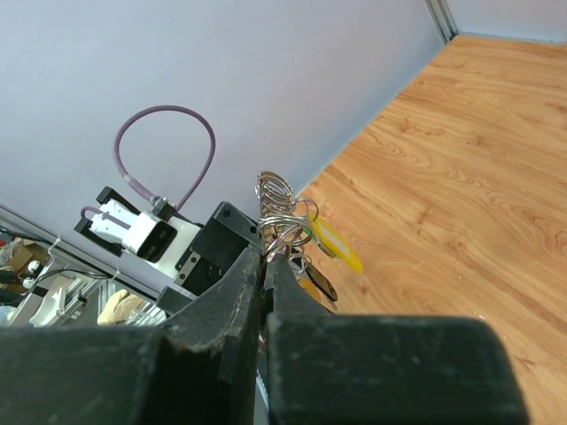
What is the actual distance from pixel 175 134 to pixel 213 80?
145 mm

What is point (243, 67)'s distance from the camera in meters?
0.828

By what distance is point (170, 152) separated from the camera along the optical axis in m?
0.855

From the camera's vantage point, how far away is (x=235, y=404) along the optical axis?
0.221 feet

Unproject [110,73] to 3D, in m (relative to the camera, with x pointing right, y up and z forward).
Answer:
(-0.341, 0.273, 0.739)

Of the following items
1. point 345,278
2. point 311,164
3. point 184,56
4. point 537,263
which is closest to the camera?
point 537,263

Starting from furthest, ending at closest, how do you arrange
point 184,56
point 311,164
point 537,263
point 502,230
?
1. point 311,164
2. point 184,56
3. point 502,230
4. point 537,263

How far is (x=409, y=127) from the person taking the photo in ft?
2.772

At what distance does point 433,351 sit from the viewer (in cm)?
3.2

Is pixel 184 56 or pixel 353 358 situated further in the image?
pixel 184 56

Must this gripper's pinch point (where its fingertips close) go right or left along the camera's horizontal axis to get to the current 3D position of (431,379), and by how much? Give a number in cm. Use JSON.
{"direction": "right", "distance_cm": 1.9}

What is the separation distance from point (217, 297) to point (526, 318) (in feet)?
1.760

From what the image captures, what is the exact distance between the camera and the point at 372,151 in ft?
2.860

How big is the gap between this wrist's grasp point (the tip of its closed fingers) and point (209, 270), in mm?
263

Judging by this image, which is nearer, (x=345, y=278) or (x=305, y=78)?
(x=345, y=278)

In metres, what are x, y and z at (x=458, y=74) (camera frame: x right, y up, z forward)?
(0.388, 0.306, 0.839)

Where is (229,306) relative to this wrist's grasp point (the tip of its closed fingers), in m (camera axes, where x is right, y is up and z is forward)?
(-0.006, -0.005, -0.061)

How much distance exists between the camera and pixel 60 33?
26.77 inches

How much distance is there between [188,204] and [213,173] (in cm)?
10.1

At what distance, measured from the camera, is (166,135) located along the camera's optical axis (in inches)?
32.82

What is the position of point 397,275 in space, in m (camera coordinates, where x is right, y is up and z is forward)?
(0.195, -0.108, 0.652)

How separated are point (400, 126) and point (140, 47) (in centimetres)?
57.4

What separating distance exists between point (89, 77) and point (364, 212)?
23.86 inches

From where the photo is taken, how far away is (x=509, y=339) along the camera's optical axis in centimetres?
49.4

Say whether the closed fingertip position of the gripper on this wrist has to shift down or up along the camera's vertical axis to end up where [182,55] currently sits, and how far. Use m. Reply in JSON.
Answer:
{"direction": "up", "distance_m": 0.339}

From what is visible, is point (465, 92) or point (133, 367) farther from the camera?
point (465, 92)

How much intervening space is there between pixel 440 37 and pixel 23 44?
0.933m
